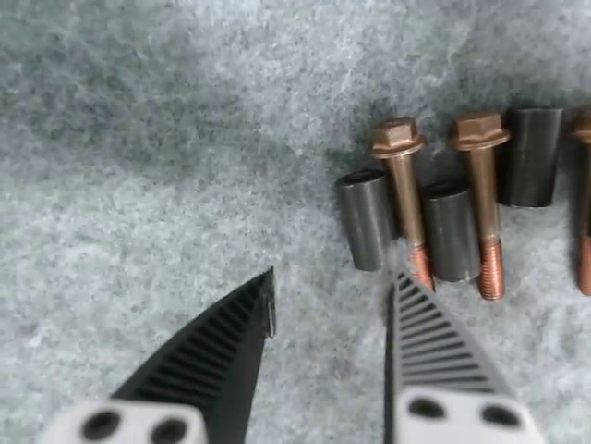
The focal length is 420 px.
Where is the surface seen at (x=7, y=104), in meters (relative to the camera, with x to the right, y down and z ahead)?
(-0.098, -0.040, 0.142)

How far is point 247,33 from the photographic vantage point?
0.139m

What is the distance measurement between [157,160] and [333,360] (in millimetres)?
106

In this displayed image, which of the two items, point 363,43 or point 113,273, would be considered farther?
point 113,273

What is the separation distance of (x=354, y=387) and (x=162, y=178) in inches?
4.58

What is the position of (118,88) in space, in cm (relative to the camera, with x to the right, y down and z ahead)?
(-6.0, -4.5, 14.2)

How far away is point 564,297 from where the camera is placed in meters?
0.167

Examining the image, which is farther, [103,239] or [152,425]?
[103,239]

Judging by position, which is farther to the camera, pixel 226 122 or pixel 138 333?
pixel 138 333

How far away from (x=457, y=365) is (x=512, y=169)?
0.086 metres

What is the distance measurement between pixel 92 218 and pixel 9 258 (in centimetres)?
3.6

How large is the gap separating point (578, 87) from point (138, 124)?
0.506 ft

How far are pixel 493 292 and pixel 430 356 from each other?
8.8 cm

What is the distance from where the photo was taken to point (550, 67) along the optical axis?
0.143m

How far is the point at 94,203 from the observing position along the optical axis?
152 millimetres

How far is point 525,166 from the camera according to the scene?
0.139 metres

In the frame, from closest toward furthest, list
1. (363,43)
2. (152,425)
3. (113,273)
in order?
(152,425) < (363,43) < (113,273)

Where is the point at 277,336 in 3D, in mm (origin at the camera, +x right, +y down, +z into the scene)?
(-7, 47, 171)

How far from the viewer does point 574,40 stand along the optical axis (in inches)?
5.55

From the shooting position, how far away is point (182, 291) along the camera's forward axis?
16.4 centimetres

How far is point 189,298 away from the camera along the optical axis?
165 mm

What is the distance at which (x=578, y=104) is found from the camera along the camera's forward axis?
14.7cm

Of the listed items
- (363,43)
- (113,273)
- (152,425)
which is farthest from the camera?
(113,273)
